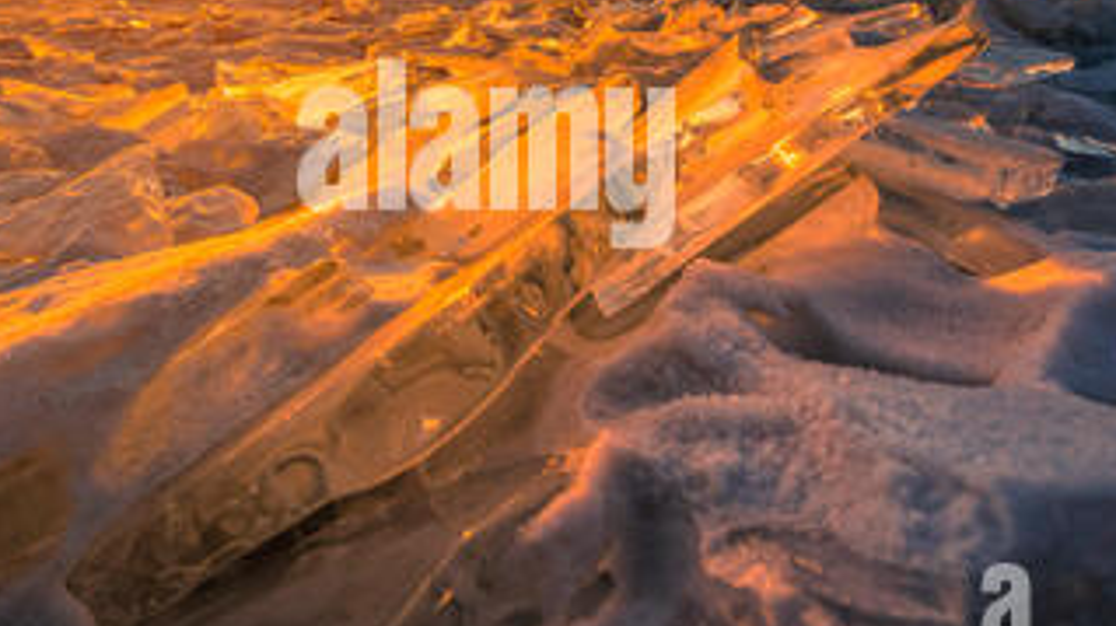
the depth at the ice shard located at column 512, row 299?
approximately 780 millimetres
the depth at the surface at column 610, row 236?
approximately 851 millimetres
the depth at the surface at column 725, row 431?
approximately 635 millimetres
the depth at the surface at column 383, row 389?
approximately 700 millimetres
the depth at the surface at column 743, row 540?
approximately 564 millimetres
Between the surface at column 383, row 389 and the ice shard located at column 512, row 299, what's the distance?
approximately 148 millimetres
